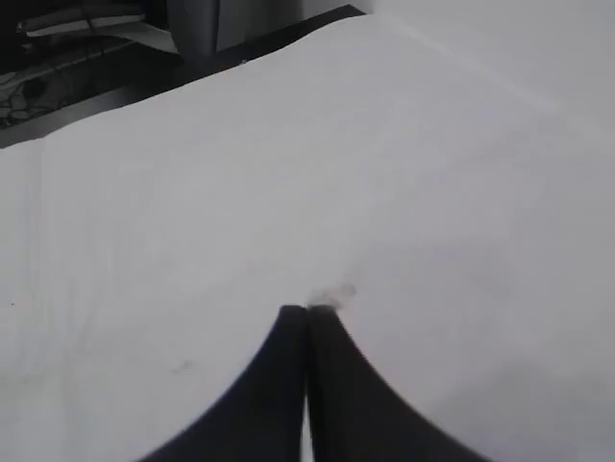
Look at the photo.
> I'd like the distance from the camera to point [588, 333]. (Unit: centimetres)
22.9 centimetres
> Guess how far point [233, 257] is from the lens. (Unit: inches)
12.2 inches
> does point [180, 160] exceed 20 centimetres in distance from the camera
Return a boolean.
true
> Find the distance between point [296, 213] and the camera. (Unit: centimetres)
33.2 centimetres
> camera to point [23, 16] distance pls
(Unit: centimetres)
109.0 centimetres
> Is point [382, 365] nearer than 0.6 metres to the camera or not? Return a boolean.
true
